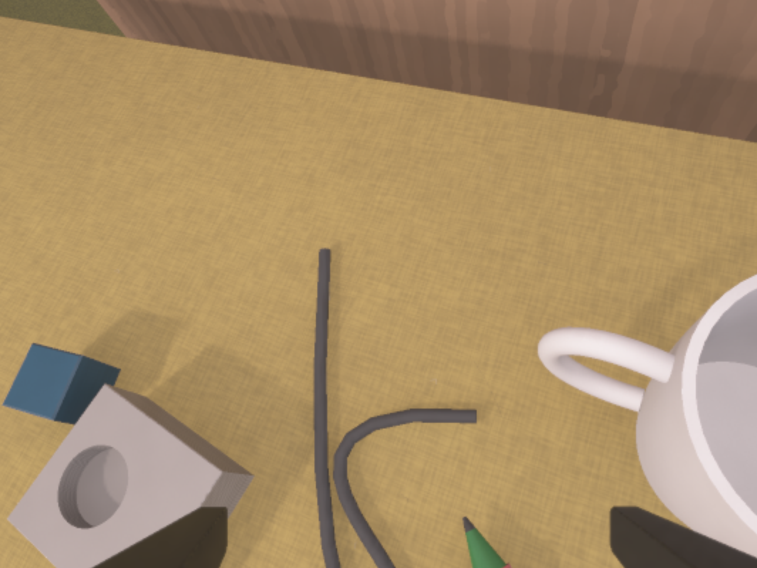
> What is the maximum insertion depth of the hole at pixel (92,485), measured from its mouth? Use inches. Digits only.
0.5
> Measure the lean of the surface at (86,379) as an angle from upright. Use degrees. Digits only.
0
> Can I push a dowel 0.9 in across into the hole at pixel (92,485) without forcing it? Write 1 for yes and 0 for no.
1
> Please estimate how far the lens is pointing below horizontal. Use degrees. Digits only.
65
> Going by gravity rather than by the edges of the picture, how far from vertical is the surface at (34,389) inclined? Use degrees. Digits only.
90
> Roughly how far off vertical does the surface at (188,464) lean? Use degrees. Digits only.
90
